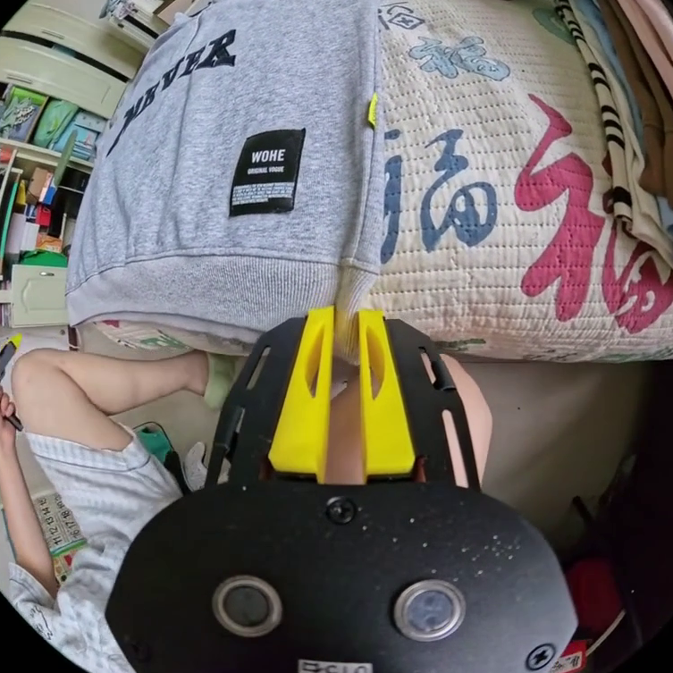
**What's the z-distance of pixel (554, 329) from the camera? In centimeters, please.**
approx. 17.3 cm

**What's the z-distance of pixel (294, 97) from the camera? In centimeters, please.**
approx. 17.8 cm

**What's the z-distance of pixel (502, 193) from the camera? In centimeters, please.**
approx. 14.3 cm

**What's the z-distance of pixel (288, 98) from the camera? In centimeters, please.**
approx. 17.9 cm

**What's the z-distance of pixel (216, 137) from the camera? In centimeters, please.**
approx. 20.5 cm

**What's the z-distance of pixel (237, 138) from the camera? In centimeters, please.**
approx. 19.7 cm

